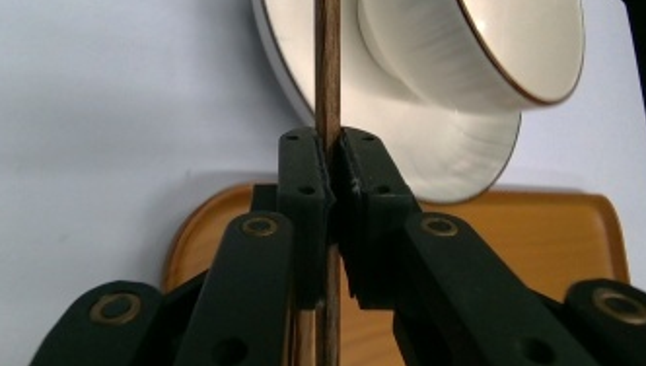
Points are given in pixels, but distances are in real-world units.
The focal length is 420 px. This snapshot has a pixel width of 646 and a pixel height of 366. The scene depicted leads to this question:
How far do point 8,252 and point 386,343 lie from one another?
0.489 ft

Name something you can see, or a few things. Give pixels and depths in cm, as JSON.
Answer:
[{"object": "stick", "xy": [329, 47], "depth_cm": 10.4}, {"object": "cup", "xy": [493, 18], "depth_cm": 21.1}]

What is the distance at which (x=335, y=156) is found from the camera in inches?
4.00

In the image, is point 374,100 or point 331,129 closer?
point 331,129

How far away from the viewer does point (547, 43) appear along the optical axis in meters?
0.200

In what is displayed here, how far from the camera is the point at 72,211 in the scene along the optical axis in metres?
0.124

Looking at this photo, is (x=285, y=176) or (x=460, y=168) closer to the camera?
(x=285, y=176)

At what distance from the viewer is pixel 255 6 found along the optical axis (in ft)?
0.476

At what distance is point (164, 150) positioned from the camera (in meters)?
0.144

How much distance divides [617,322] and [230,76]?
14.3 cm

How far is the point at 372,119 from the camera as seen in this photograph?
0.659 feet

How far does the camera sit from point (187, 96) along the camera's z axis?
152 millimetres

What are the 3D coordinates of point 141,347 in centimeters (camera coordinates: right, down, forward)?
(-2.3, 2.0, 5.2)

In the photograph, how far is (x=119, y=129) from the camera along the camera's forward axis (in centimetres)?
13.6

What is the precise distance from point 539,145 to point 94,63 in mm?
301

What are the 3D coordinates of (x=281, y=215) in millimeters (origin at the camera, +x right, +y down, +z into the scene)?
(-7, 5, 73)

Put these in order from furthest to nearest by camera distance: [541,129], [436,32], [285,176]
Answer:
1. [541,129]
2. [436,32]
3. [285,176]

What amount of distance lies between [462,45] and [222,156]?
9.4 centimetres
